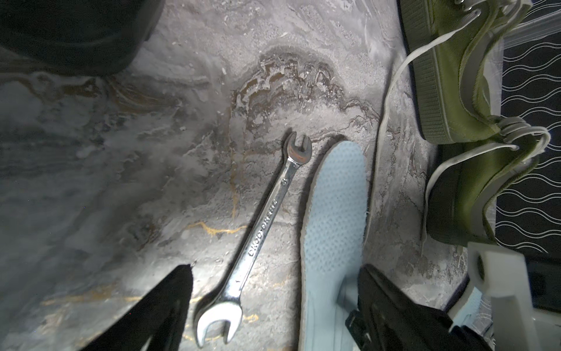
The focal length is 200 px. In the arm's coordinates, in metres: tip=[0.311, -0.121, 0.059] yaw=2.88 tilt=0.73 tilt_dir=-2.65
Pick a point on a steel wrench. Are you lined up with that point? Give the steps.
Steel wrench: at (223, 309)
Going straight down, the gripper lands at: (237, 244)
Offset right in the image ≈ -0.011 m
Offset up in the image ≈ -0.037 m
Image right, in the arm's axes = (cos(yaw), sin(yaw)) = (cos(2.88), sin(2.88)) = (-0.966, 0.259)
Image up, in the arm's axes = (-sin(yaw), cos(yaw)) = (-0.259, -0.966)
Move = offset right × image right + offset up × image up = -0.011 × (-0.966, 0.259) + (-0.037) × (-0.259, -0.966) = (0.020, 0.033) m
Goal = tip + move = (0.311, -0.121) + (0.020, 0.033) = (0.331, -0.088) m
Distance to move = √(0.020² + 0.033²) = 0.039 m
Lined up (within 0.02 m)? 0.039 ≥ 0.02, so no
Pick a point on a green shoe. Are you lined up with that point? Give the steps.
Green shoe: at (450, 83)
Going straight down, the gripper lands at: (237, 244)
Offset right in the image ≈ 0.254 m
Offset up in the image ≈ 0.143 m
Image right, in the arm's axes = (cos(yaw), sin(yaw)) = (cos(2.88), sin(2.88)) = (-0.966, 0.259)
Image up, in the arm's axes = (-sin(yaw), cos(yaw)) = (-0.259, -0.966)
Move = offset right × image right + offset up × image up = 0.254 × (-0.966, 0.259) + 0.143 × (-0.259, -0.966) = (-0.282, -0.072) m
Goal = tip + move = (0.311, -0.121) + (-0.282, -0.072) = (0.029, -0.193) m
Distance to move = √((-0.282)² + (-0.072)²) = 0.291 m
Lined up (within 0.02 m)? 0.291 ≥ 0.02, so no
